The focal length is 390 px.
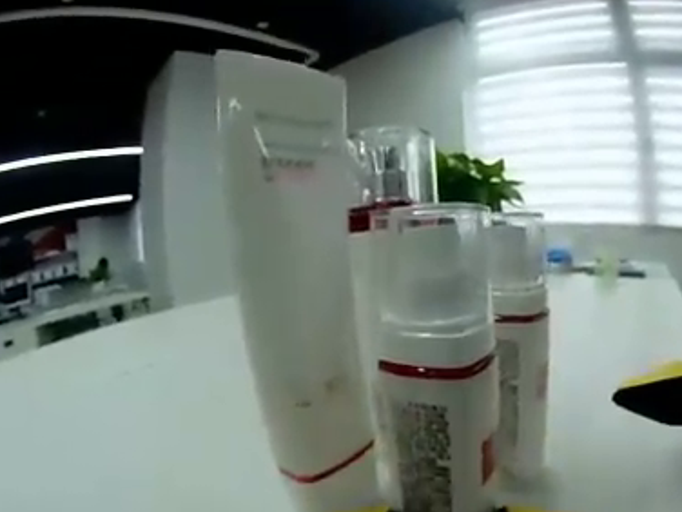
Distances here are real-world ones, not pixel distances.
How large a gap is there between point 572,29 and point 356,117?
1.778 m

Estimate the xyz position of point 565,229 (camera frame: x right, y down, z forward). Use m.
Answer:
(1.300, -0.203, 2.000)

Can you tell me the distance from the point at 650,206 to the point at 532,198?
73.3cm

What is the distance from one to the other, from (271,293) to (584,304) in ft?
1.907

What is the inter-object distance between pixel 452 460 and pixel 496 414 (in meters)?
0.018

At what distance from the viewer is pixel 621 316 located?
421mm

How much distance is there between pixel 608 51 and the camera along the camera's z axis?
5.655 ft

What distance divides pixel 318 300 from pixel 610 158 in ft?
7.636

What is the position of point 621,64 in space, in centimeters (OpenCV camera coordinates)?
(154.7, -129.5, 167.7)

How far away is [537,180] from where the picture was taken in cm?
210.5

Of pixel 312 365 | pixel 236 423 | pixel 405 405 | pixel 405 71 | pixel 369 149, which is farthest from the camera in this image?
pixel 405 71

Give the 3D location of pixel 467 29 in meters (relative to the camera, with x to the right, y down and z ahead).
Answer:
(0.772, -1.704, 2.368)

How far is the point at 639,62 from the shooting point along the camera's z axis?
1.594 metres

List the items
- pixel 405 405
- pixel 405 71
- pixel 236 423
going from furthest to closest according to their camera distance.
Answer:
pixel 405 71
pixel 236 423
pixel 405 405

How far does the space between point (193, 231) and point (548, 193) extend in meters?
2.397

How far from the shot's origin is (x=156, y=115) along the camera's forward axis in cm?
267.4

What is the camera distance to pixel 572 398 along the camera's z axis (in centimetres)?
21.9

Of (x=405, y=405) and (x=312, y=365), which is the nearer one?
(x=405, y=405)

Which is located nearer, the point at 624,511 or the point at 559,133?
the point at 624,511

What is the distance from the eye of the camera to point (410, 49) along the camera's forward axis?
2688mm

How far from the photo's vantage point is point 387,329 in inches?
3.68

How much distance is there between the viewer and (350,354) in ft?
0.444

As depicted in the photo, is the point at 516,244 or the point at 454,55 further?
the point at 454,55
